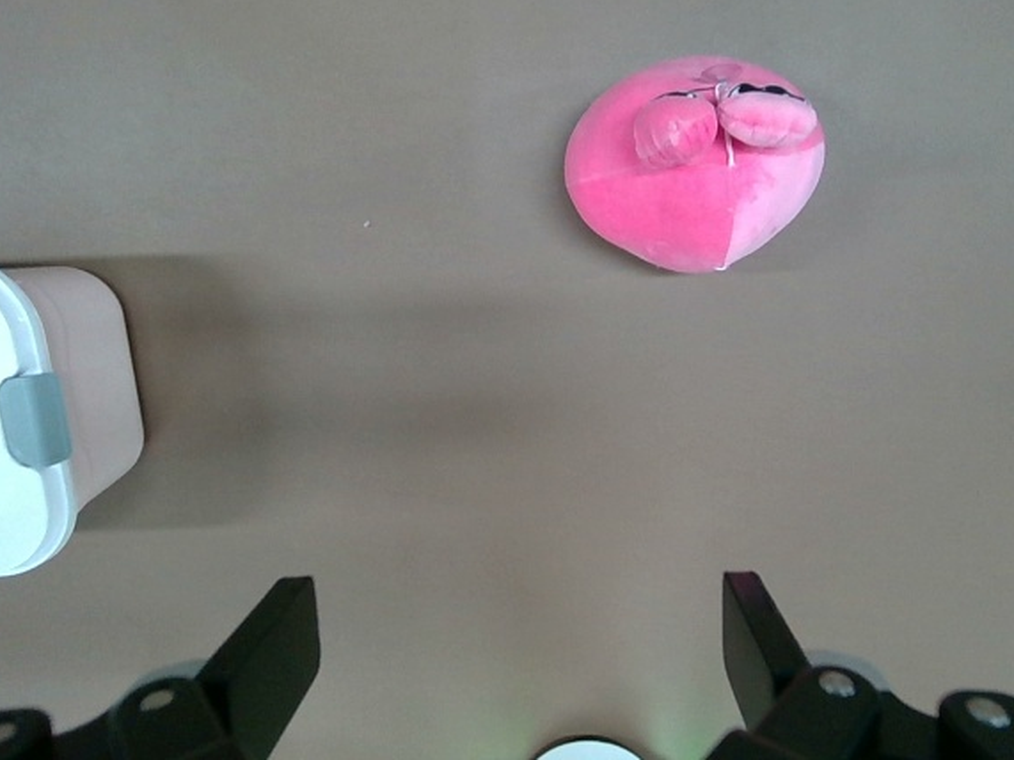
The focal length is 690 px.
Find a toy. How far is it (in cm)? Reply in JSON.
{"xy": [697, 176], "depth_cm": 44.1}
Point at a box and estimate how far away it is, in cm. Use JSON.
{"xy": [50, 423], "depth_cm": 47.5}
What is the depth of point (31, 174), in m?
0.588
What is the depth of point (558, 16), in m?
0.557
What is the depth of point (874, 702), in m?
0.100
